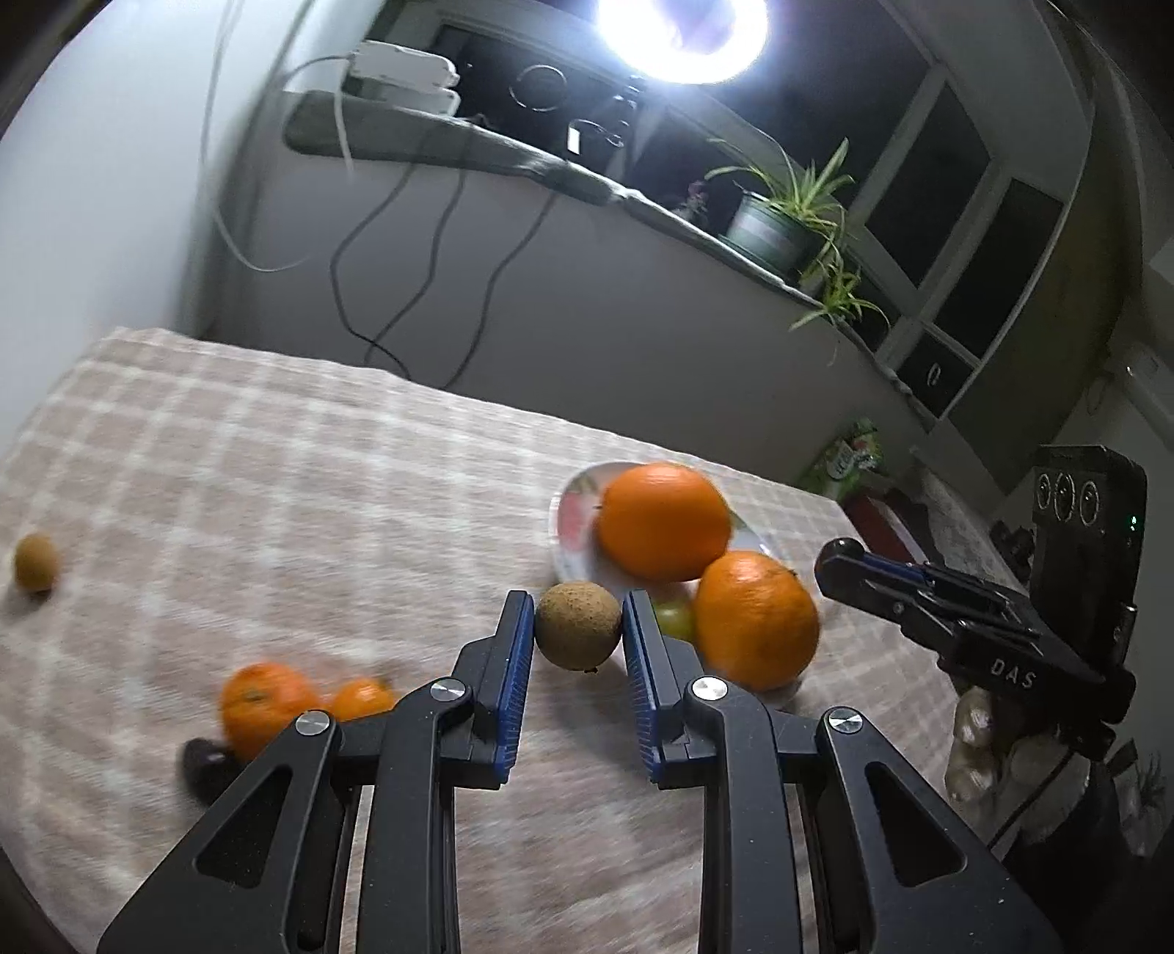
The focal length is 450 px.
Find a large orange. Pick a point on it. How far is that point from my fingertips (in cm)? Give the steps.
Where the fingertips would meet: pixel (577, 605), depth: about 13.1 cm
Large orange: pixel (662, 521), depth: about 22.8 cm
Forward = object depth - fingertip depth = 22.8 - 13.1 = 9.7 cm
Right of the fingertips: about 4.3 cm
Down from the fingertips: about -1.8 cm
Total distance = sqrt(forward^2 + right^2 + down^2) = sqrt(9.7^2 + 4.3^2 + (-1.8)^2) = 10.8 cm
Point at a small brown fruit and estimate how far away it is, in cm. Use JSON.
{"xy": [577, 621], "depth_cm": 11.5}
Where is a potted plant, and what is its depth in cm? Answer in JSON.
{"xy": [789, 227], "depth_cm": 59.4}
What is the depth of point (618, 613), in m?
0.119
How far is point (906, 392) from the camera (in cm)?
87.0
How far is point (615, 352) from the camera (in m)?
0.652
